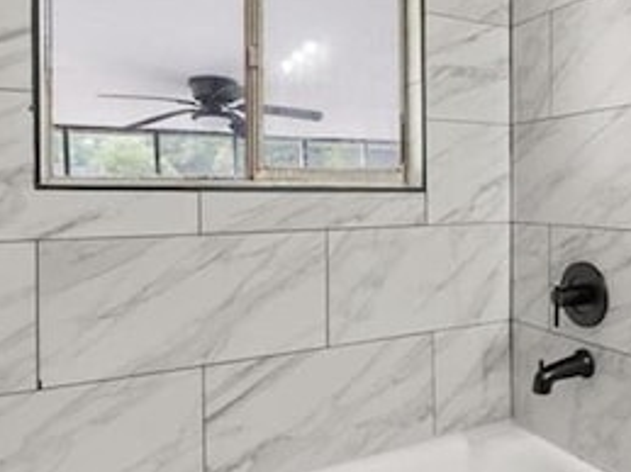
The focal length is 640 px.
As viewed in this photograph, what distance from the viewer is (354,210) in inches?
67.3

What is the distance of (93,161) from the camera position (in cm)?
161

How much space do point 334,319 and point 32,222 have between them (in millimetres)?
715

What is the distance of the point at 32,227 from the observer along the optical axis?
1489mm

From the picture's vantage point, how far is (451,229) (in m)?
1.80

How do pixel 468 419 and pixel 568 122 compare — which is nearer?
pixel 568 122

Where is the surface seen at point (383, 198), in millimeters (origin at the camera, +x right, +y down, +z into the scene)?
(200, -106, 1732)

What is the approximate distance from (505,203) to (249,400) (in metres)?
0.90

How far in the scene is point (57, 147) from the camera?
157 centimetres

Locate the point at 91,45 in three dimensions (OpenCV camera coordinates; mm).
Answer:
(-508, -462, 1637)

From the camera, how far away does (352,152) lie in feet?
5.96

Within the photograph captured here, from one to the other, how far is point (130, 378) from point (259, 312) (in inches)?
12.2

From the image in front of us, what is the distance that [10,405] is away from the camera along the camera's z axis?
1.51 meters

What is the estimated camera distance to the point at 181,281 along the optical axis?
5.20 ft

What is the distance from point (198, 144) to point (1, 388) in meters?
0.67

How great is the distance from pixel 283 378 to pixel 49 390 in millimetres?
501

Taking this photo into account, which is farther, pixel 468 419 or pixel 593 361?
pixel 468 419

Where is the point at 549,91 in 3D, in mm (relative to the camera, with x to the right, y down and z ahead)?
(657, -406, 1662)

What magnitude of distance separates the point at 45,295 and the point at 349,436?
0.81 m

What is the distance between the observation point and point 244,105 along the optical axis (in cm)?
171
